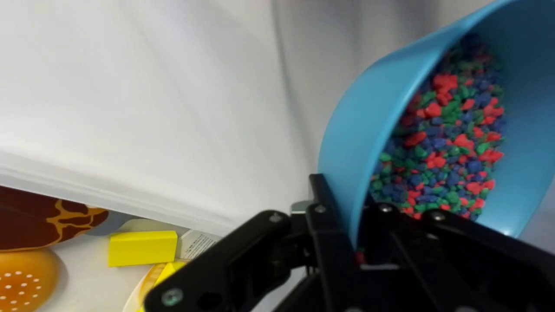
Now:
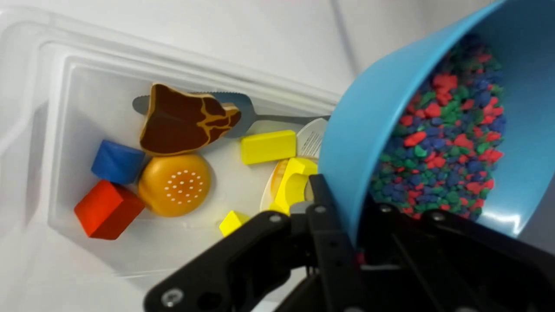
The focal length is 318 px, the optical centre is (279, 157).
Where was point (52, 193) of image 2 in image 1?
out of view
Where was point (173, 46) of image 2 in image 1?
[41, 130]
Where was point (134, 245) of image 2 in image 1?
out of view
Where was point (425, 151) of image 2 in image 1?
moved
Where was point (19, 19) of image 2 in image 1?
out of view
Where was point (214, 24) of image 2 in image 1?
[100, 115]
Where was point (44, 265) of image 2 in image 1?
out of view
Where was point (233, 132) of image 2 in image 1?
[97, 231]
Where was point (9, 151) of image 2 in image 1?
out of view
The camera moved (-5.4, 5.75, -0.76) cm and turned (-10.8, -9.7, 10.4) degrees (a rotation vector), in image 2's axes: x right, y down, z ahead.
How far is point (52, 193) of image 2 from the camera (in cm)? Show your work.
Same point in image 1: out of view, so can't triangulate
Depth by eye: about 27.1 cm
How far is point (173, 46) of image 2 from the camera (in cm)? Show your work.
Same point in image 1: (41, 130)
Lens distortion: small
Corrected for the turn = (41, 130) rotated by (10.8, 9.7, -10.4) degrees = (106, 110)
Parallax in x = 106 - 173 = -67 px
Pixels from centre = 106 - 279 = -173 px
Depth = (focal length * move right - pixels from centre * move ahead) / parallax = (318 * (-5.4) - (-173) * (-0.76)) / (-67) = (-1717.2 - 131.48) / (-67) = -1848.68 / (-67) = 27.6 cm
